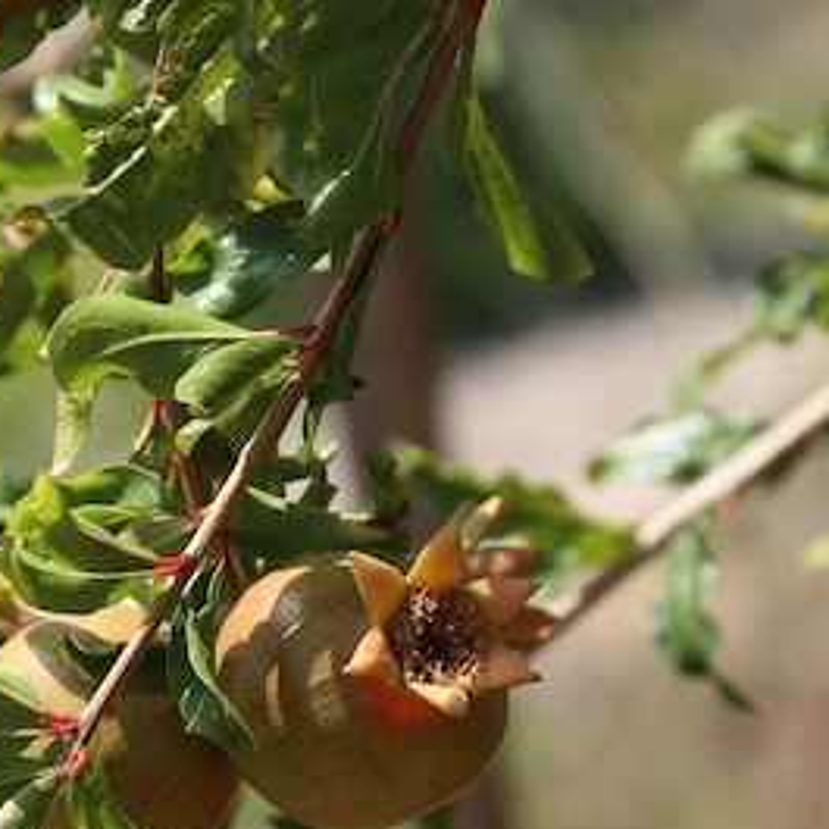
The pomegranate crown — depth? Roughly 58.8 centimetres.
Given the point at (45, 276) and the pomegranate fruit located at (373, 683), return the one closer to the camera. The pomegranate fruit located at (373, 683).
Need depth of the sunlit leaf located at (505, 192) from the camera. Roughly 60.9 centimetres.
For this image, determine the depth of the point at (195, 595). Roughly 58.4 centimetres.
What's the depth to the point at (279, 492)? Roughly 59.1 centimetres.
